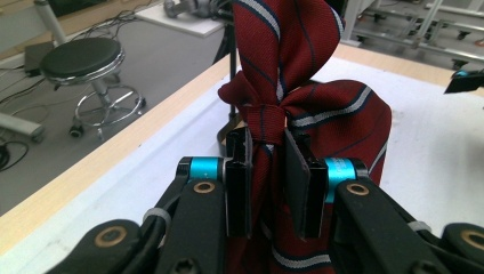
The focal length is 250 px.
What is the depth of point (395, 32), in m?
2.062
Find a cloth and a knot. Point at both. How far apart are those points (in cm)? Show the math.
Cloth: pixel (288, 30), depth ≈ 9.3 cm
Knot: pixel (266, 115), depth ≈ 9.0 cm
Offset across the image ≈ 3.4 cm
Depth offset = 9.3 − 9.0 = 0.3 cm
Straight-line distance = √(offset across the image² + depth offset²) = √(3.4² + 0.3²) = 3.4 cm
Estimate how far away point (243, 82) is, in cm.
9.2
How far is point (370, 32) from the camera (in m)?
1.937
